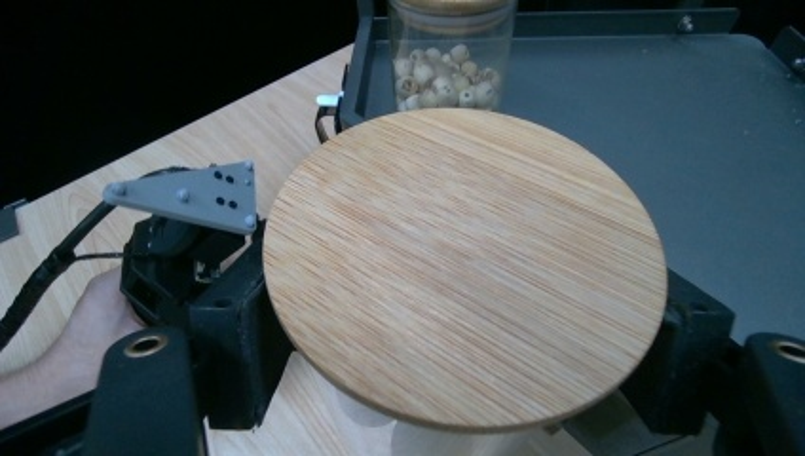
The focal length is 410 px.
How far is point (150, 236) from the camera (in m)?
0.23
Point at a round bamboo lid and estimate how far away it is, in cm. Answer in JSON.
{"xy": [466, 259], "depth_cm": 6.7}
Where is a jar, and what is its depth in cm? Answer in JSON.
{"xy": [449, 33], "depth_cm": 18.7}
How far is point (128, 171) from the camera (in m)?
0.43
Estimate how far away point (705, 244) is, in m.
0.20
